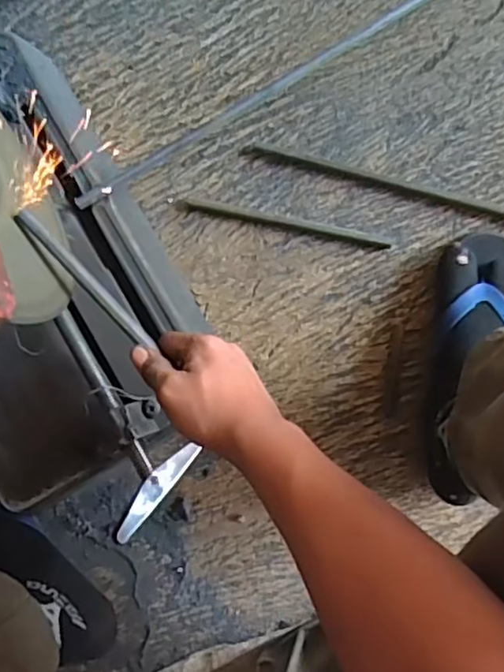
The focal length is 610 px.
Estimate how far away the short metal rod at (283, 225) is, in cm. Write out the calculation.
Edge pixels: (175, 200), (392, 245)
Actual size ≈ 23.4 cm
Size in the image = √((392 - 175)² + (245 - 200)²) = 222 px
Distance = focal length × actual size / size in the image = 610 × 23.4 / 222 = 64.3 cm
